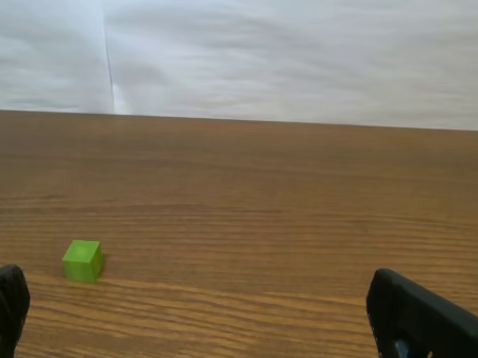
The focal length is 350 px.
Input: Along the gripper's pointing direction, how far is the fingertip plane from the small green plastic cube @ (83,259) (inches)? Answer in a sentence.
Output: The approach depth from the fingertips to the small green plastic cube @ (83,259) is about 5.6 in.
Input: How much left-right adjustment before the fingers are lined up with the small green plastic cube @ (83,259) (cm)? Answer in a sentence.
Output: The sideways correction needed to align the end effector with the small green plastic cube @ (83,259) is 11.1 cm to the left.
